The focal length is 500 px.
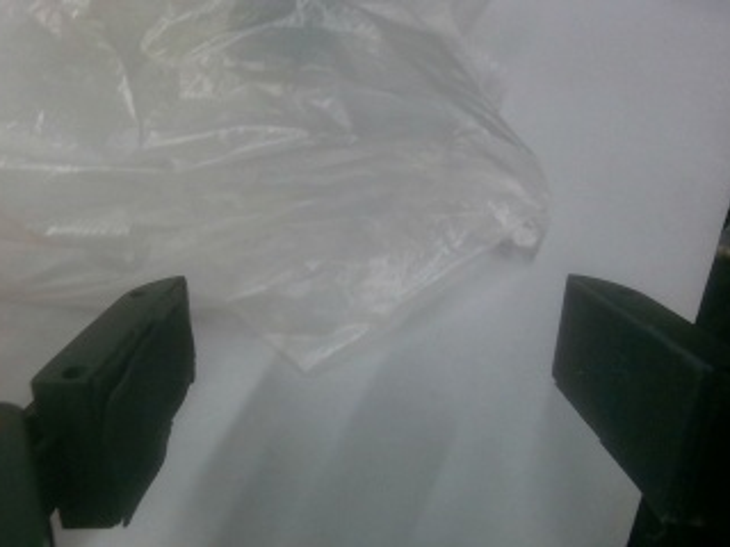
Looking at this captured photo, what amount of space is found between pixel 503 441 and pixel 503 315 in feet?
0.120

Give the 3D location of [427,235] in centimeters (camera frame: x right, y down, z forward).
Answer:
(2.0, -1.2, 16.2)

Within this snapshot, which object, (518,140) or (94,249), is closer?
(94,249)

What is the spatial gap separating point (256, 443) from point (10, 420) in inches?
2.88

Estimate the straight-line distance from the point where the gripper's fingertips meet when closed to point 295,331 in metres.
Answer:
0.035

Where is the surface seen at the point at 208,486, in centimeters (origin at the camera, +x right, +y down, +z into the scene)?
(-3.8, 5.2, 11.7)

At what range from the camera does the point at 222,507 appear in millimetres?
115

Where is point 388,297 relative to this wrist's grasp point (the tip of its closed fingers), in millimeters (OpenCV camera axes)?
(6, 0, 36)

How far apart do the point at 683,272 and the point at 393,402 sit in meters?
0.103

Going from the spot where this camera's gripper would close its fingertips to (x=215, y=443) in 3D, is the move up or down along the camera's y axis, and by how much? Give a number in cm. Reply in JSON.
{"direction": "down", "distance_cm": 3.6}

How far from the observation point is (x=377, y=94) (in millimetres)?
198

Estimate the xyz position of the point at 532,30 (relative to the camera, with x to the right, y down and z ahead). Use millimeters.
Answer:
(76, -111, 231)

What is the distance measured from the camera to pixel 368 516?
0.387 ft

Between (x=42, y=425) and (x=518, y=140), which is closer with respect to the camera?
(x=42, y=425)

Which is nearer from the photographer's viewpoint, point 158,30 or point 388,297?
point 388,297

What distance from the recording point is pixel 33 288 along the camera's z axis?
0.455 ft

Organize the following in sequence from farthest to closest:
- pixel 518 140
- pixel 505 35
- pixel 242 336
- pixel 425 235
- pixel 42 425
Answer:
pixel 505 35
pixel 518 140
pixel 425 235
pixel 242 336
pixel 42 425

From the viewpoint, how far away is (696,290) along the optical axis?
159 mm

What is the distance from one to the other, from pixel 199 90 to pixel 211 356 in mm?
113

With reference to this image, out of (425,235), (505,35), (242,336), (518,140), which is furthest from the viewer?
(505,35)

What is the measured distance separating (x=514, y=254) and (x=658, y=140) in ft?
0.277

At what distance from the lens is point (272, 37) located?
209mm

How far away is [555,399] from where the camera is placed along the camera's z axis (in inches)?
5.38

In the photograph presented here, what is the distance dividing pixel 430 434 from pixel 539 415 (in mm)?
30

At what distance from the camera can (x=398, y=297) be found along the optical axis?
0.150 m

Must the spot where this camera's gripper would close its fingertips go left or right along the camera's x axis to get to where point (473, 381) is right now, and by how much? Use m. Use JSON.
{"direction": "right", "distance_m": 0.029}

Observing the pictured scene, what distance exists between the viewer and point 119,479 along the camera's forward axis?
0.065m
